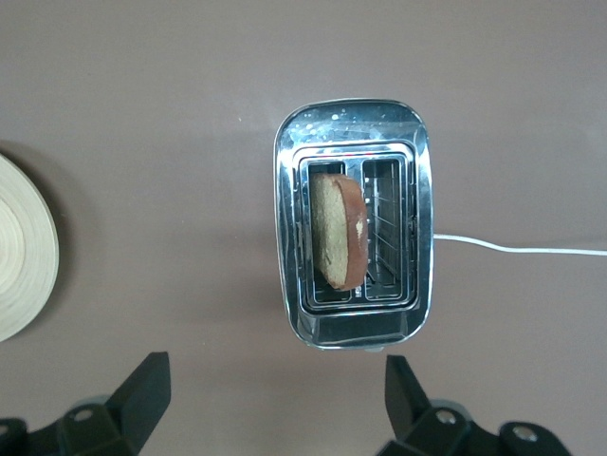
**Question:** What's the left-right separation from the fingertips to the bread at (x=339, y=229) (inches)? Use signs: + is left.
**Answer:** -1.7

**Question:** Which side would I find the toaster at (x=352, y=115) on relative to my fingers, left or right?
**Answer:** right

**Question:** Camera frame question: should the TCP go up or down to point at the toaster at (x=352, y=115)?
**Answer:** up

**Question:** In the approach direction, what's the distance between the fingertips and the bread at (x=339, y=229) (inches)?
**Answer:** 6.7

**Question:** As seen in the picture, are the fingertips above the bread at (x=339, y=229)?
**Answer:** no

